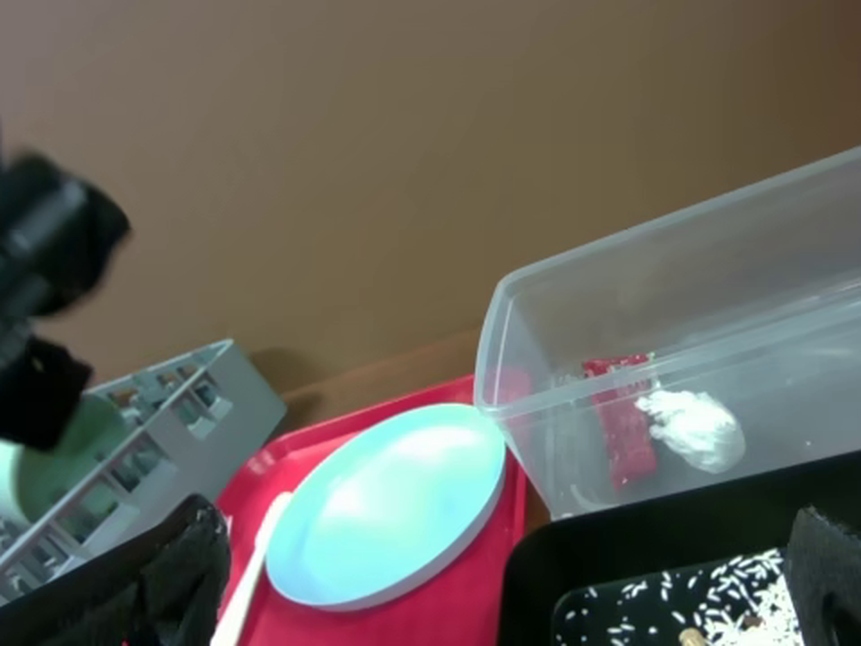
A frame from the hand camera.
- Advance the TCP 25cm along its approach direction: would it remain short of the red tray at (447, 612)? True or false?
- false
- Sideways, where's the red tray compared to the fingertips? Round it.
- left: 3cm
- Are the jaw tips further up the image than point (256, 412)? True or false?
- false
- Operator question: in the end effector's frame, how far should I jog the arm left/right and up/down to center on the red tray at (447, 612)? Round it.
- left: 3cm; down: 21cm
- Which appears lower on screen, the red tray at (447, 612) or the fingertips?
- the red tray at (447, 612)
